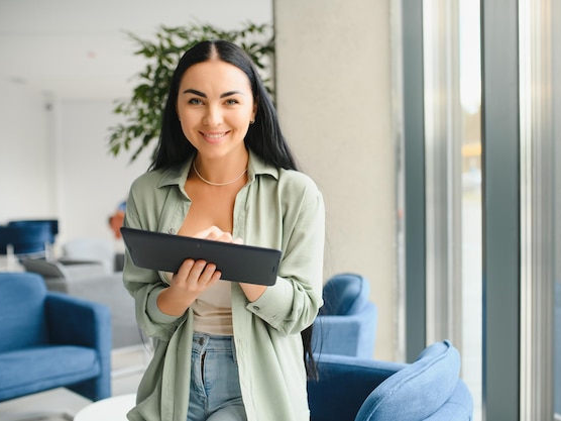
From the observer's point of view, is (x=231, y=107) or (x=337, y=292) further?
(x=337, y=292)

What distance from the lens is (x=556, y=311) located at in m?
2.55

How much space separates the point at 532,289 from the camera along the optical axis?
2642 millimetres

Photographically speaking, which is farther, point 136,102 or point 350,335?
point 136,102

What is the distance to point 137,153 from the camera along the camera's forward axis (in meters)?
4.23

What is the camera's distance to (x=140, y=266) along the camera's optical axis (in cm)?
138

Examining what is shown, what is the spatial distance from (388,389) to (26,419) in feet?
9.97

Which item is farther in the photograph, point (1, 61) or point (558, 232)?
point (1, 61)

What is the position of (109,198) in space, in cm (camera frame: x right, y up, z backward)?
(-398, 28, -1624)

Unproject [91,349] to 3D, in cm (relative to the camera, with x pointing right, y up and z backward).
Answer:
(-107, -79, -395)

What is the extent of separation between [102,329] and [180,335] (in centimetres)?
264

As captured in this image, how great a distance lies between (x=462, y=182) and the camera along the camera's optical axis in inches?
133

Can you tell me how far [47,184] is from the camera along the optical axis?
51.0ft

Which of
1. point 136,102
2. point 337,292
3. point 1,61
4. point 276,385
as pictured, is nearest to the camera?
point 276,385

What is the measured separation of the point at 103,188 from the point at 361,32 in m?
13.2

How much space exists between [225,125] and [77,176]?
15.2 metres

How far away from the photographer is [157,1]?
7948mm

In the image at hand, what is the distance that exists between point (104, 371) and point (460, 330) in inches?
78.6

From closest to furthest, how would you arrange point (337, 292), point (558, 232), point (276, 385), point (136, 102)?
point (276, 385)
point (558, 232)
point (337, 292)
point (136, 102)

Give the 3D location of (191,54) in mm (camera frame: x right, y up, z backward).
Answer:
(-195, 341, -1518)

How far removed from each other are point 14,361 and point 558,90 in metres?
2.95

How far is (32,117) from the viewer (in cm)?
1480

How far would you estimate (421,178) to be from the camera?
3.68 meters
